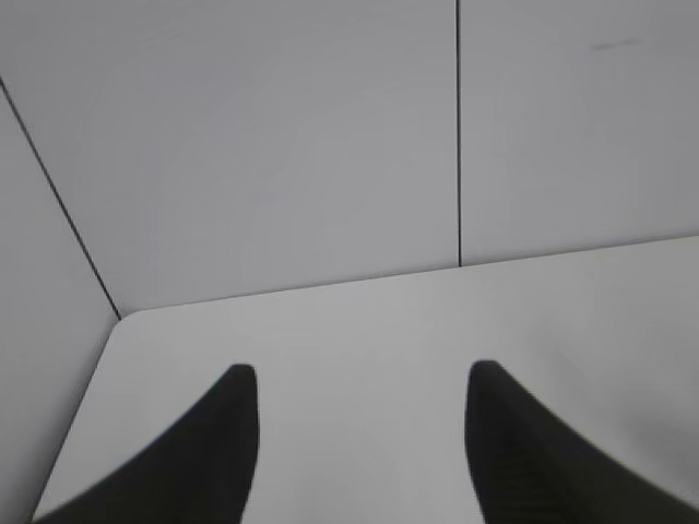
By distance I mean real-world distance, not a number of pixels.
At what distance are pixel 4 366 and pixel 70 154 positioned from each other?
201 millimetres

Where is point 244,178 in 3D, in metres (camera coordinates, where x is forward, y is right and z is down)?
(0.543, -0.107, -0.066)

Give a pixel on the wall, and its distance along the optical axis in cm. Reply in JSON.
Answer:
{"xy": [273, 142], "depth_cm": 52.4}

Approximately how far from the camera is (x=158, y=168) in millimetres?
533

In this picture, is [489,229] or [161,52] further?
[489,229]

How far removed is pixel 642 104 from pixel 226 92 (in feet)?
1.295

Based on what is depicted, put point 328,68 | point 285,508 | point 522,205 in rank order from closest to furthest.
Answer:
point 285,508
point 328,68
point 522,205

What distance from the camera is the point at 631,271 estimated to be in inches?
22.45

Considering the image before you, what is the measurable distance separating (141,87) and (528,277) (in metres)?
0.429

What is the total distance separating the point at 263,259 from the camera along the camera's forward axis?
59.9 cm

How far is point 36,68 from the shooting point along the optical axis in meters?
0.474

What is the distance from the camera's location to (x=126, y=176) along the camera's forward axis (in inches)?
21.09

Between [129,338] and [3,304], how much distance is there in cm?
14.5

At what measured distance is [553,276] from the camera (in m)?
0.576

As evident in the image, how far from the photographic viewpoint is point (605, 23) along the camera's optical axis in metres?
0.476

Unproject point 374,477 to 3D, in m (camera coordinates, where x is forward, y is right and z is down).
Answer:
(0.413, 0.019, 0.178)

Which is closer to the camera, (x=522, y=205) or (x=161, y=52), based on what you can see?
(x=161, y=52)

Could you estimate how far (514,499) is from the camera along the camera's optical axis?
9.1 centimetres
